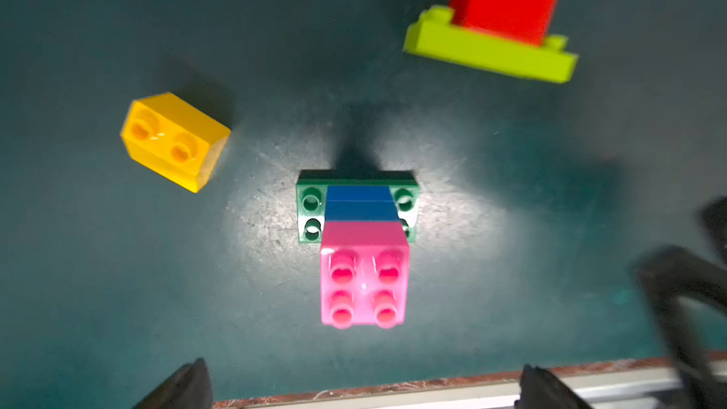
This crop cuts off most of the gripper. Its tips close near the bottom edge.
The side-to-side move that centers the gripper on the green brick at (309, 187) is 2.8 cm to the left.
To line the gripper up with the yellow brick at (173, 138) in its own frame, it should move 8.1 cm to the left and 4.9 cm up.
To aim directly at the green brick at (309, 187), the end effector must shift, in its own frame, up.
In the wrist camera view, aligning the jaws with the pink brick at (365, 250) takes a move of 0.0 cm to the left and 1.9 cm up.
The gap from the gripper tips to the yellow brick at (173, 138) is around 11.8 cm.
